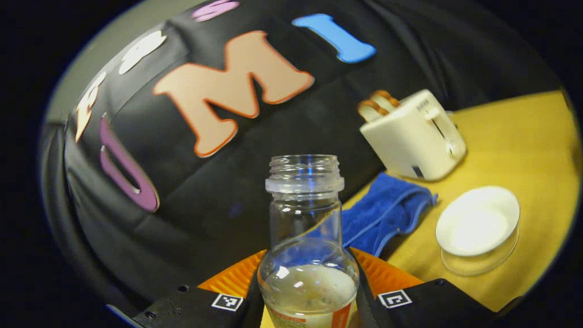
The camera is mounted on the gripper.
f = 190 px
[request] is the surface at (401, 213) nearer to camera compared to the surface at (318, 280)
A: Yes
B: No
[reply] B
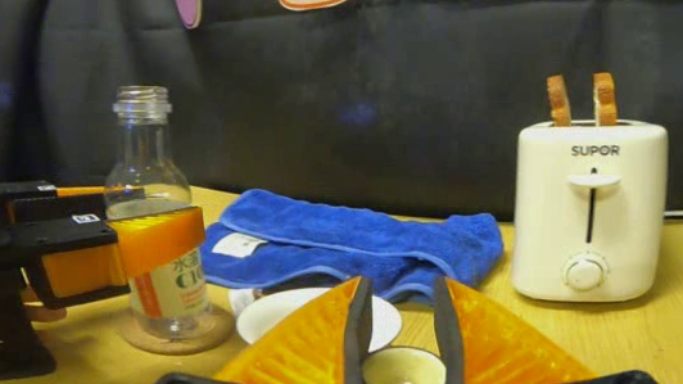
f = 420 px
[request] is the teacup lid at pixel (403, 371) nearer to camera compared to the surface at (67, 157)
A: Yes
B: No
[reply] A
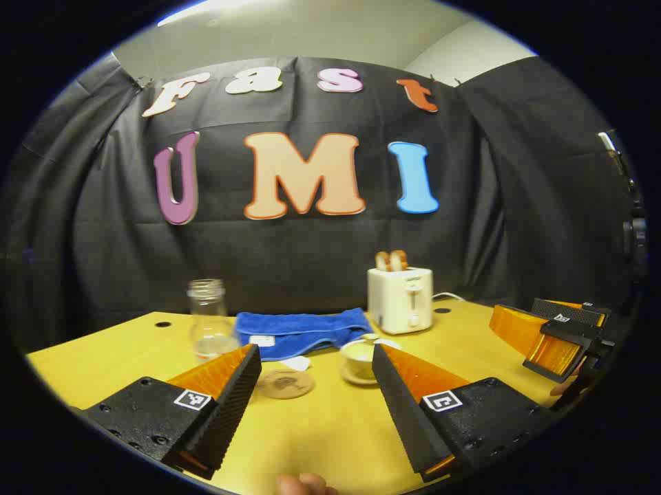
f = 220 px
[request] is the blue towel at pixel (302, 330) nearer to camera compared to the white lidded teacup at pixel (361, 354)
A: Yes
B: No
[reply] B
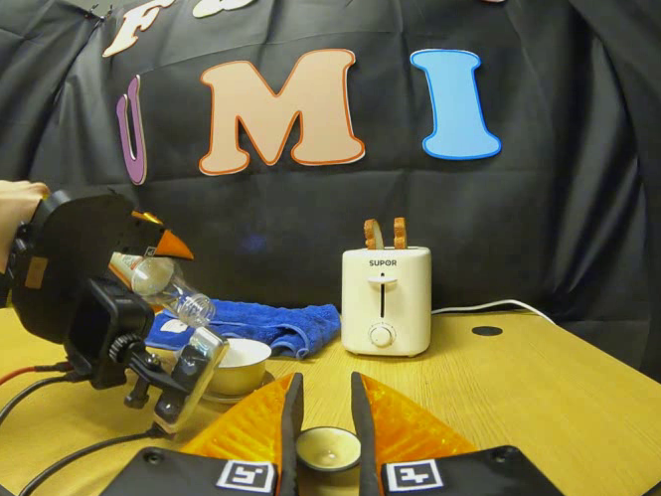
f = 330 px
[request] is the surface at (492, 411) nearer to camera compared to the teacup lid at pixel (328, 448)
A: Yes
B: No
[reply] B
